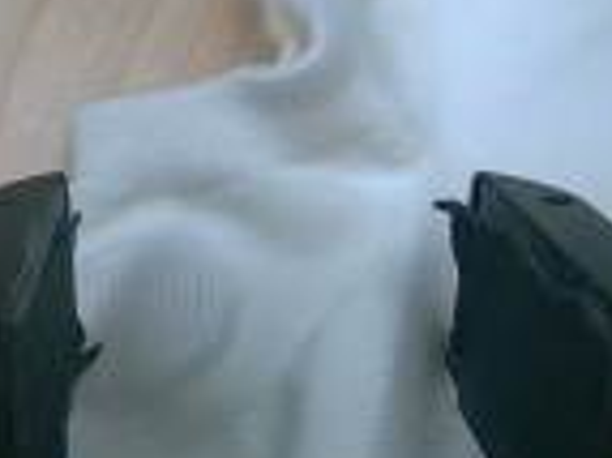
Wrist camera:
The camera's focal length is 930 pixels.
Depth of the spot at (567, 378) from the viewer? about 0.081 m
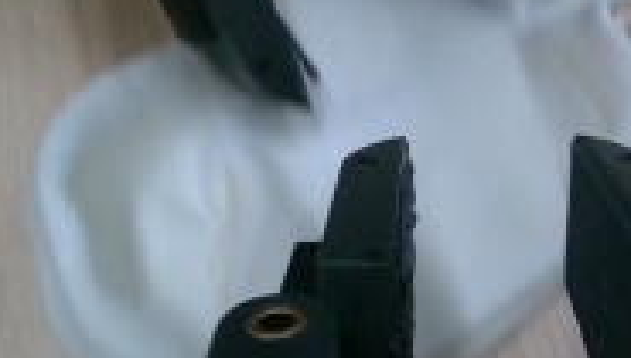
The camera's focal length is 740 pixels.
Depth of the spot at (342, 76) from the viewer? about 0.159 m
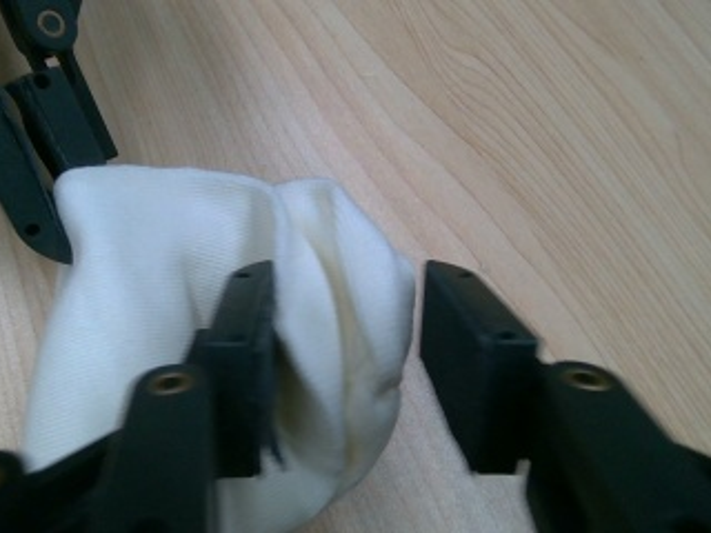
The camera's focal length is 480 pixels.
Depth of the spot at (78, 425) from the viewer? about 0.072 m
